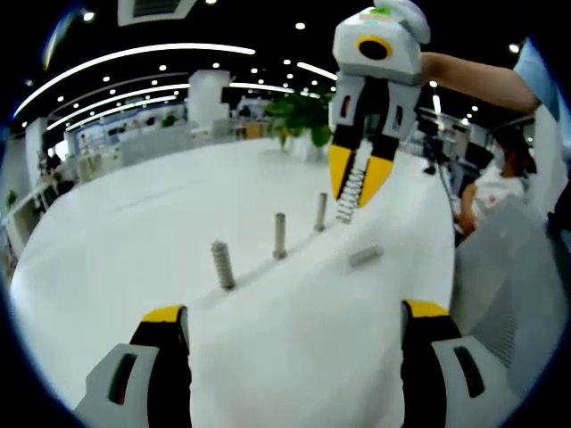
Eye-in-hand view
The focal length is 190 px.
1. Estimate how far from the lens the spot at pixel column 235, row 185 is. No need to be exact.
Roughly 17 inches
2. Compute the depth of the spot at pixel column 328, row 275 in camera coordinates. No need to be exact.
Roughly 8 inches
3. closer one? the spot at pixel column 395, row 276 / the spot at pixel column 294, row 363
The spot at pixel column 294, row 363
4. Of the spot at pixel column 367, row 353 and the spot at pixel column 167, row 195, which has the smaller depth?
The spot at pixel column 367, row 353
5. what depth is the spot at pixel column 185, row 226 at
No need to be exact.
Roughly 11 inches
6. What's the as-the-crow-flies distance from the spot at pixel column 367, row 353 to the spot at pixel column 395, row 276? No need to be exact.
Roughly 4 inches
